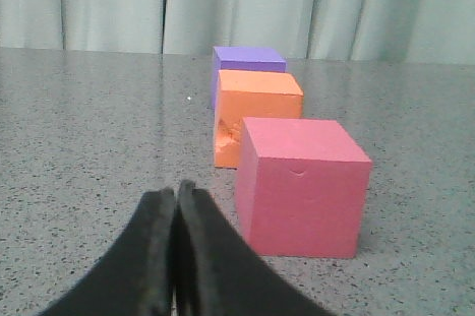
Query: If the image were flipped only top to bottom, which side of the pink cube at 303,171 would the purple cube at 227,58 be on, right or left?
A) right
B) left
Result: B) left
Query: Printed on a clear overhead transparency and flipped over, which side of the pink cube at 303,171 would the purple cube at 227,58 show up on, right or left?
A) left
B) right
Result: B) right
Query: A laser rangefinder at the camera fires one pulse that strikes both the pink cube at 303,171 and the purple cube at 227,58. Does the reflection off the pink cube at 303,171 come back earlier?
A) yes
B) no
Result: A) yes
